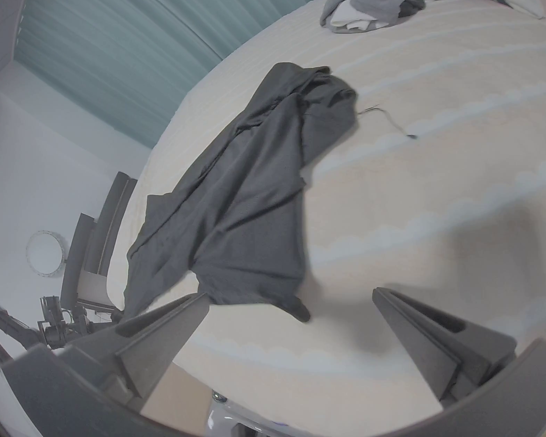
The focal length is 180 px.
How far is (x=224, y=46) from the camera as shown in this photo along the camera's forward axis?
1027mm

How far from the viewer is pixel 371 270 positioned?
0.107m

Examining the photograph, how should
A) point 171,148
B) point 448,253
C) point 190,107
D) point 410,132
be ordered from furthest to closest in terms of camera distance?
point 190,107, point 171,148, point 410,132, point 448,253

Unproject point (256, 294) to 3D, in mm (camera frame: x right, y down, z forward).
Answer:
(-14, 64, 146)

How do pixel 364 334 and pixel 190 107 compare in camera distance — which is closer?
pixel 364 334

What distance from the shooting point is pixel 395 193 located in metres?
0.111

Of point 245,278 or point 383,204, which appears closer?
point 383,204

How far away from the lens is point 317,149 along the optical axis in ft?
0.529

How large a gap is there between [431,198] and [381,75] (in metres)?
0.159

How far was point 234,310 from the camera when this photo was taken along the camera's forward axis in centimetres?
16.4

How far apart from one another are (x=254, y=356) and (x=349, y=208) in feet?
0.480

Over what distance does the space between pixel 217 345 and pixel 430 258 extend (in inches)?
7.87

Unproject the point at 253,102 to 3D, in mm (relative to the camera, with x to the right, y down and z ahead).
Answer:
(-32, -179, 247)

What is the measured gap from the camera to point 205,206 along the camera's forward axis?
0.200 metres

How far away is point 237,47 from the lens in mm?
1039

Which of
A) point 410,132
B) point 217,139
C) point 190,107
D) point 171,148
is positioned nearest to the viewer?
point 410,132

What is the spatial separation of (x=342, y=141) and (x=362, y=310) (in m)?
0.141

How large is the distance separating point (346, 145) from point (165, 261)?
0.301 metres

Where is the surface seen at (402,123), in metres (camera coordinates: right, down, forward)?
(0.112, -0.081, 0.119)

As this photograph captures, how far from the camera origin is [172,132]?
0.713 metres

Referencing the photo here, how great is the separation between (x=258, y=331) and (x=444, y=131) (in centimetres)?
22.5

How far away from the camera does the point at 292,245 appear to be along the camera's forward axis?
14.4cm

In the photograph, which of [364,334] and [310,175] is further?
[310,175]
